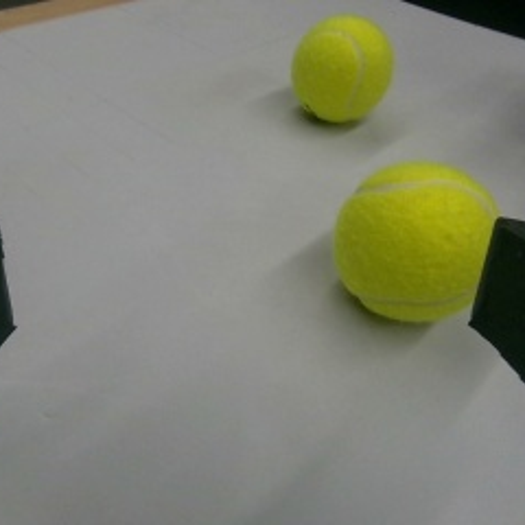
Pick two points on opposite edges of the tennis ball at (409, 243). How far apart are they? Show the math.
Physical size ≈ 6.5 cm
Opposite edges: (389, 318), (432, 161)
Apparent size = √((432 - 389)² + (318 - 161)²) = 163 px
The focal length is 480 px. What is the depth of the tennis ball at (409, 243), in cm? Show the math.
Depth = focal length · physical size / apparent size = 480 · 6.5 / 163 = 19.1 cm
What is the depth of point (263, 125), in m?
0.329
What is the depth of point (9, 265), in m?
0.221
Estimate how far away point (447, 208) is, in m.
0.178
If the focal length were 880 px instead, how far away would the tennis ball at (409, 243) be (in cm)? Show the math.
Depth = focal length · physical size / apparent size = 880 · 6.5 / 163 = 35.1 cm
